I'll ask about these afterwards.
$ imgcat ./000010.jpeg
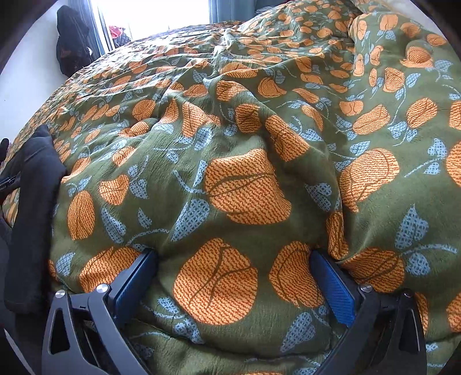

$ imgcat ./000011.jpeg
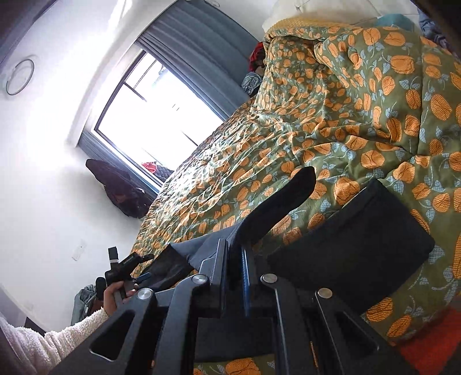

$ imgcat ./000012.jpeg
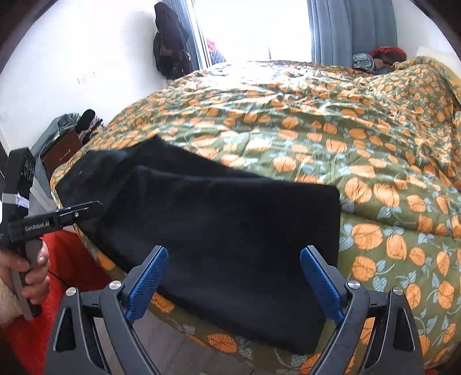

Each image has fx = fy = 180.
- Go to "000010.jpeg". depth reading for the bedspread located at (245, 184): 0.09 m
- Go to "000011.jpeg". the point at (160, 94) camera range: 2.21 m
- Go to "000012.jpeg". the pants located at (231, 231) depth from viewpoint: 0.17 m
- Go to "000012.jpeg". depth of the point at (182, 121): 0.44 m
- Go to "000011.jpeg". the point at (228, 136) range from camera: 1.08 m
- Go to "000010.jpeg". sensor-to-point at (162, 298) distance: 0.07 m
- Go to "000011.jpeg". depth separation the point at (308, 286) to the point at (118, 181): 2.07 m
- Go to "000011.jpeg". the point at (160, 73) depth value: 2.00 m
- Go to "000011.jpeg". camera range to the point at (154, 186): 2.87 m
